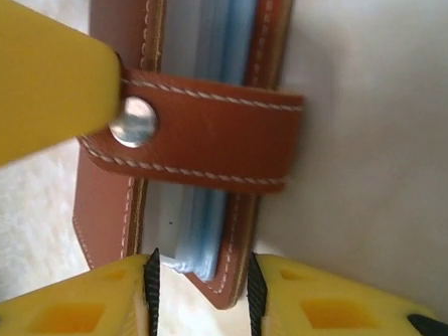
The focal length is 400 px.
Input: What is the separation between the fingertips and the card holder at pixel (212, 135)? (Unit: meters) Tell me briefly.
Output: Something like 0.036 meters.
